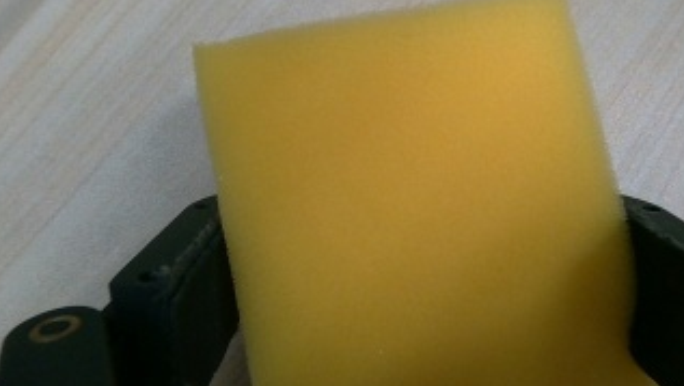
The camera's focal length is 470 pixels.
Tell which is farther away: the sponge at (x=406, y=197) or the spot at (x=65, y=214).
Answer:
The spot at (x=65, y=214).
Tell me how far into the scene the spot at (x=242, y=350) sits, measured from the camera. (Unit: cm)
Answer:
8.9 centimetres.
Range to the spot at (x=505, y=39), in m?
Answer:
0.080 metres.
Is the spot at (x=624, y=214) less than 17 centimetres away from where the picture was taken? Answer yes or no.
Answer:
Yes.
